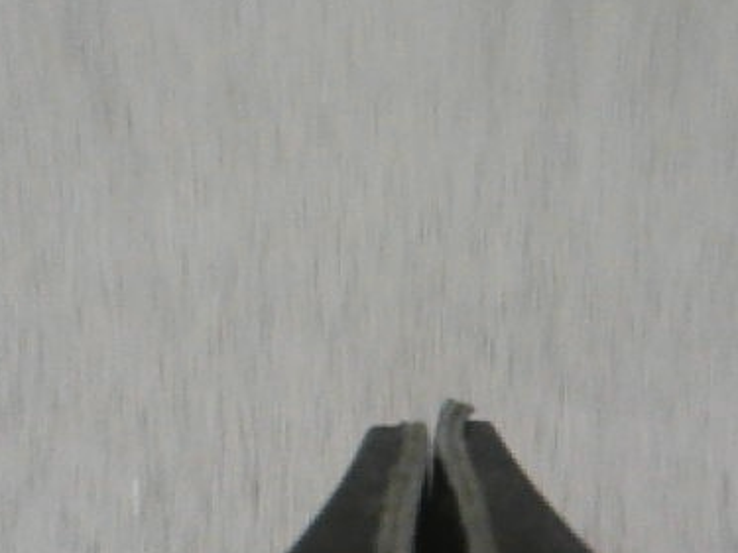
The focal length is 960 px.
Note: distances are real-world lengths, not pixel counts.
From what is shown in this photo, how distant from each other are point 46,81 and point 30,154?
54 millimetres

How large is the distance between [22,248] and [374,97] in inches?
6.40

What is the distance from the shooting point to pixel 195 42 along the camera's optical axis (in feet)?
1.56

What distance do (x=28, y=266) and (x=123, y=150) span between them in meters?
0.07

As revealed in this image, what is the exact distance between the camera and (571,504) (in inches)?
11.27

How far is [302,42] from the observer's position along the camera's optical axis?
1.546 feet

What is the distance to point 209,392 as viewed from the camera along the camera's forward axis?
32.5 centimetres

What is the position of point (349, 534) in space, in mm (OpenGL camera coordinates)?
(-2, -24, -91)

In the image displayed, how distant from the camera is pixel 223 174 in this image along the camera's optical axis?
0.40 m

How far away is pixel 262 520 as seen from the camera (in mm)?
290

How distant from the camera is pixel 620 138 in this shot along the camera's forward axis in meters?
0.41

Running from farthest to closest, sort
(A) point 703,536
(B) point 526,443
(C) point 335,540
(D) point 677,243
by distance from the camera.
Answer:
(D) point 677,243, (B) point 526,443, (A) point 703,536, (C) point 335,540

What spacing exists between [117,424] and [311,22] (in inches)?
9.68

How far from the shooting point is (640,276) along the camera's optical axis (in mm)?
349

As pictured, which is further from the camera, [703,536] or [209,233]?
[209,233]

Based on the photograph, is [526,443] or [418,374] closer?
[526,443]

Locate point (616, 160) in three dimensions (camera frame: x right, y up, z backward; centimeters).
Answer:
(10.3, 4.8, -39.6)

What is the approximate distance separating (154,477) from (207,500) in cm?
2.0

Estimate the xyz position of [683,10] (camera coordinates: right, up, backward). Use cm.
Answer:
(15.7, 13.2, -47.2)

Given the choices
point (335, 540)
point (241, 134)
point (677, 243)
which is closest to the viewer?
point (335, 540)

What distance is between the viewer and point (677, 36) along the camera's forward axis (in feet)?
1.50

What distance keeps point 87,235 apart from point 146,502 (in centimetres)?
12.8

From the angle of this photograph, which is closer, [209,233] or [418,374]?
[418,374]
